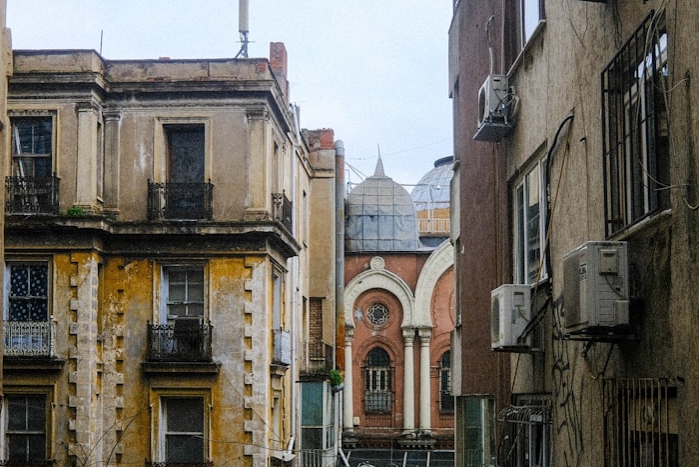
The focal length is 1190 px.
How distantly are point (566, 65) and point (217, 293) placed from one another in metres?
17.2

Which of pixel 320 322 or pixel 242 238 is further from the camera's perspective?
pixel 320 322

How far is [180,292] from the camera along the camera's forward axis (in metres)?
27.3

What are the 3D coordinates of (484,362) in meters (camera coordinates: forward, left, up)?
(15.83, -1.79, -1.70)

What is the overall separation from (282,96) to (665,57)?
21.8 meters

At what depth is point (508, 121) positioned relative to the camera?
13.7m

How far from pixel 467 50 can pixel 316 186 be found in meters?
21.1

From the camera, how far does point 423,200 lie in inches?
2055

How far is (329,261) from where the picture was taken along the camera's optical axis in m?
38.5

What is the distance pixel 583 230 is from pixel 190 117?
1855 cm

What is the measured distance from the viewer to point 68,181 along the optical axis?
26831mm

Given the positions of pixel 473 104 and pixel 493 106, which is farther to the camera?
pixel 473 104

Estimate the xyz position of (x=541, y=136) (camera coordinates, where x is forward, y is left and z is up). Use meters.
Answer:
(12.00, -1.94, 0.98)

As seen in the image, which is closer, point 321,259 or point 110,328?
point 110,328

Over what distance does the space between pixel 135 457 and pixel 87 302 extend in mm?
3585

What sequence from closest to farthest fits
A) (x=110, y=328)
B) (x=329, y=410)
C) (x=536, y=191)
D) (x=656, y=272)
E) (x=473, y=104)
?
(x=656, y=272) → (x=536, y=191) → (x=473, y=104) → (x=110, y=328) → (x=329, y=410)

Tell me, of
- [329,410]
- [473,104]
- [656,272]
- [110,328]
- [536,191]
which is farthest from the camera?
[329,410]

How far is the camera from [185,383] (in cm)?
2670

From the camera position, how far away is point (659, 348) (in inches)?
309

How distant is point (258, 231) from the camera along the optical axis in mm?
26734

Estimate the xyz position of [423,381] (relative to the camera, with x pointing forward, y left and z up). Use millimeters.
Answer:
(43479, -2699, -5360)

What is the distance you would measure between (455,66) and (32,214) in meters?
11.3

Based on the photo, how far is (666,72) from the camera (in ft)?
25.8
